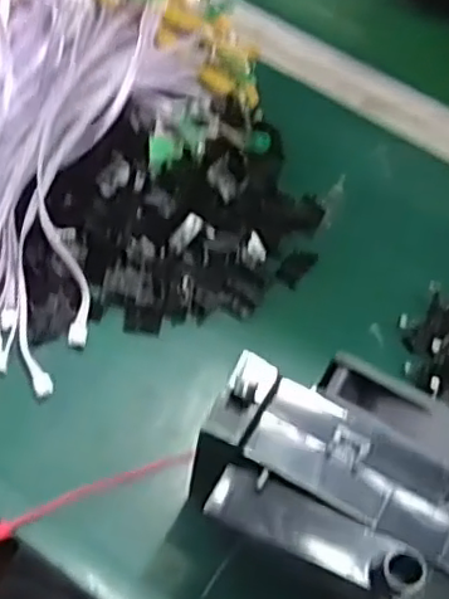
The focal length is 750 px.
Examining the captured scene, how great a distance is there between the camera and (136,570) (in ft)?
1.349

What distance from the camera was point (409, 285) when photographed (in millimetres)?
510

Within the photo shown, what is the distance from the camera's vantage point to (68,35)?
51.5cm

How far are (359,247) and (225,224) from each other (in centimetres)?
9.2

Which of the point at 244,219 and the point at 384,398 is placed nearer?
the point at 384,398

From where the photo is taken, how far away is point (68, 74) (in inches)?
19.88

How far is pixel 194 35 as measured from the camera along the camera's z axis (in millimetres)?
534

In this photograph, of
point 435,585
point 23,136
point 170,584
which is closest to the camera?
point 435,585

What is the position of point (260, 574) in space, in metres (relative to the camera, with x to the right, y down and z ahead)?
(0.020, 0.152, 0.409)

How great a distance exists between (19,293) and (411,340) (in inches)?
9.92

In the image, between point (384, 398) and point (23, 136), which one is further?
point (23, 136)

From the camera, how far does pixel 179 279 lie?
0.492 metres

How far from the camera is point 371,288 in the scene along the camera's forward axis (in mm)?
511

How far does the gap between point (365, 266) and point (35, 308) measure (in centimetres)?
22.1

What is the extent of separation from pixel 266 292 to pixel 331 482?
20.7 centimetres

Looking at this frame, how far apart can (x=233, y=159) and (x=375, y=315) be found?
141 millimetres

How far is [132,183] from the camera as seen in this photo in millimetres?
504

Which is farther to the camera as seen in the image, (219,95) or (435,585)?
(219,95)

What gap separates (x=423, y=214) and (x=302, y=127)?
0.109 m

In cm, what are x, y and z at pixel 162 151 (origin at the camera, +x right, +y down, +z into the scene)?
(-4.3, -9.9, 51.3)

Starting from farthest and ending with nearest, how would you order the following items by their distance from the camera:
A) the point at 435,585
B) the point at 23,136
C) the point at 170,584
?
1. the point at 23,136
2. the point at 170,584
3. the point at 435,585

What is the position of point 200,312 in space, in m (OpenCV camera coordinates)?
(-0.016, 0.009, 0.492)

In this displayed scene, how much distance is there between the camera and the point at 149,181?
508mm
